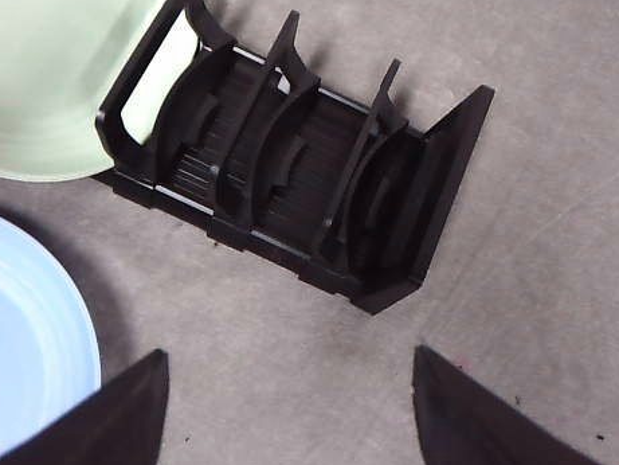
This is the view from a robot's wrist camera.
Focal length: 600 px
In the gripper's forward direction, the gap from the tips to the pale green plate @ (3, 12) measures 212 mm.
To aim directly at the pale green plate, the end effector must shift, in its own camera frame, up.
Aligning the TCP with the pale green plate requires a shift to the left.
